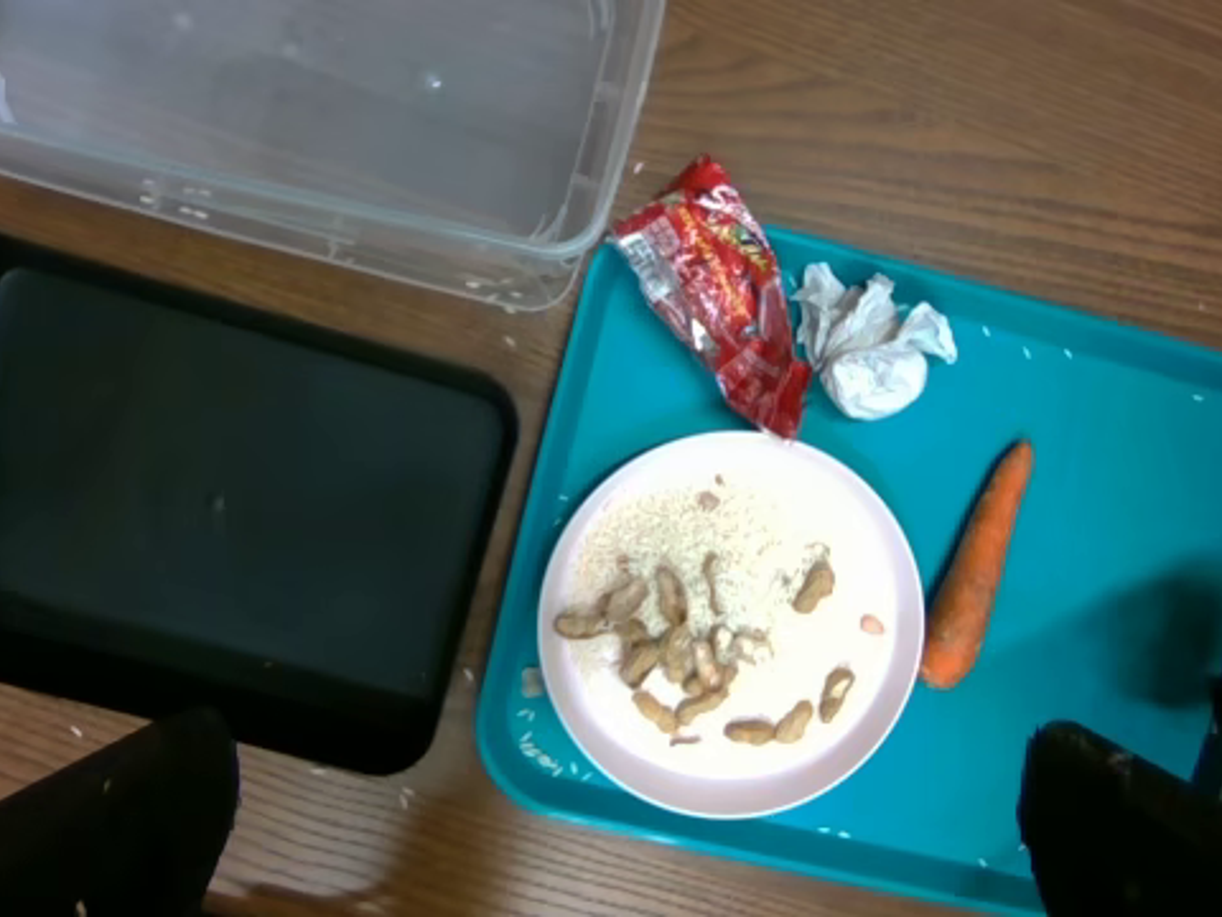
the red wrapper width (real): 5.4 centimetres
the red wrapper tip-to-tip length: 12.1 centimetres
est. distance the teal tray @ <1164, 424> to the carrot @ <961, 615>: 15.7 centimetres
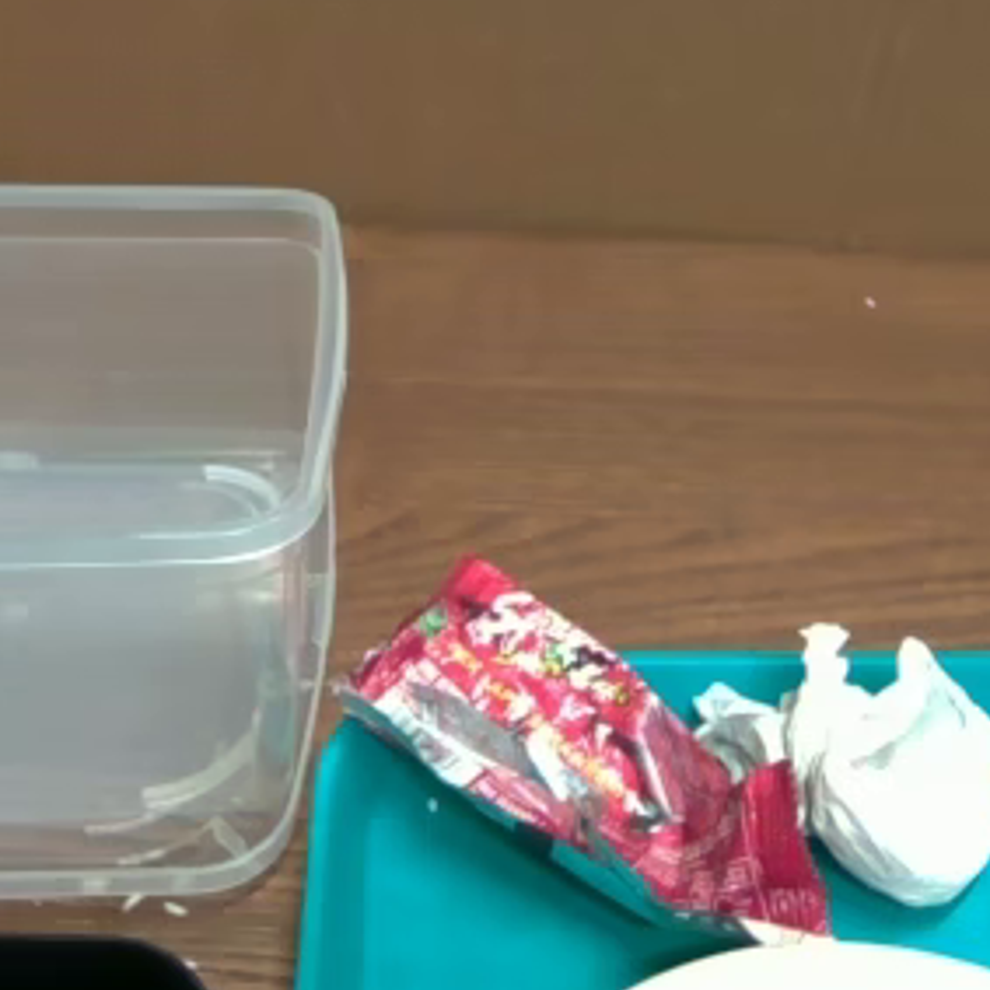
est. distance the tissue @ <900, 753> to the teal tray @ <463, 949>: 11.7 centimetres
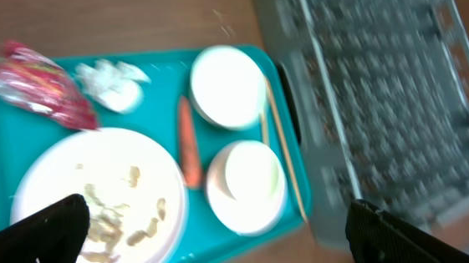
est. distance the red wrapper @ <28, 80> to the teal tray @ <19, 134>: 6.3 centimetres
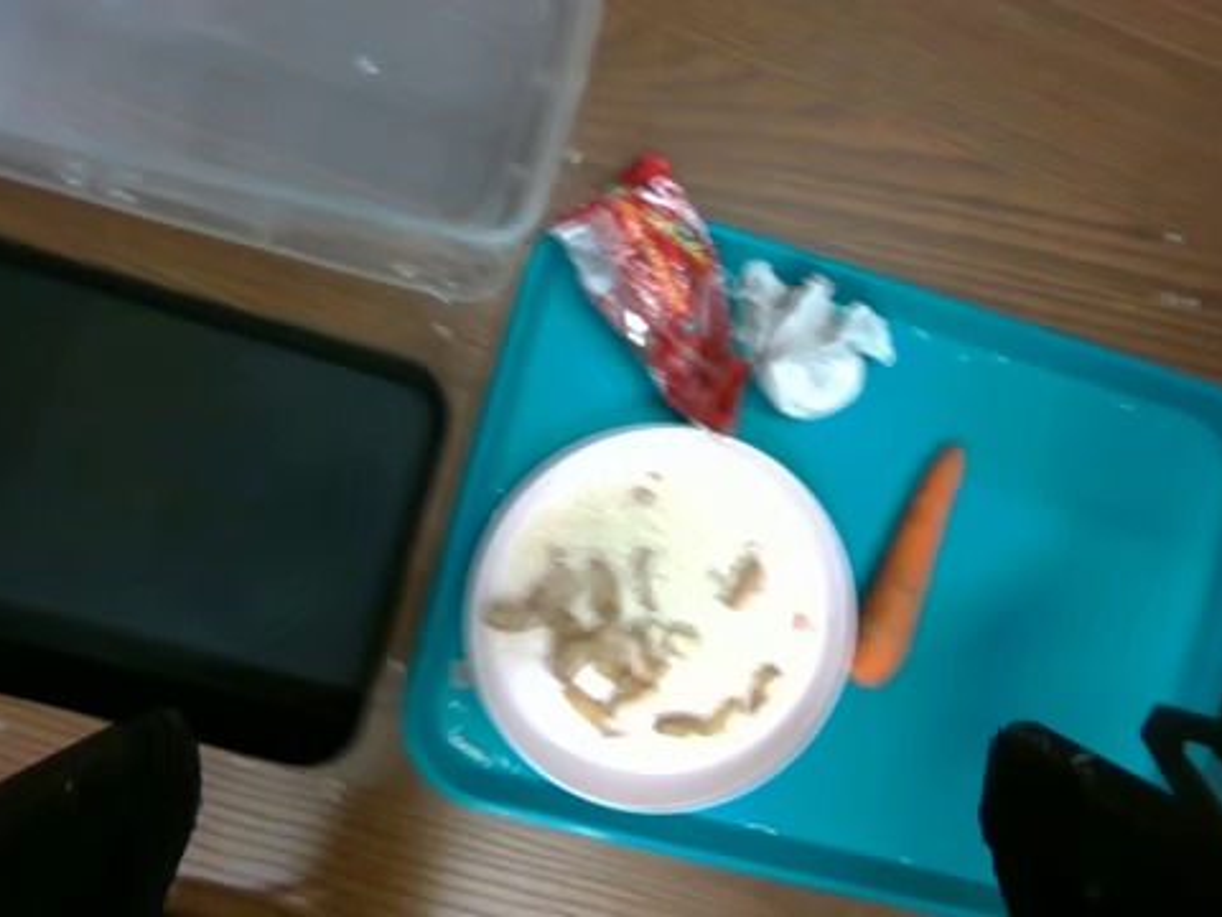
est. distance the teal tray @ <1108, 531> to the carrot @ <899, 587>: 13.3 centimetres
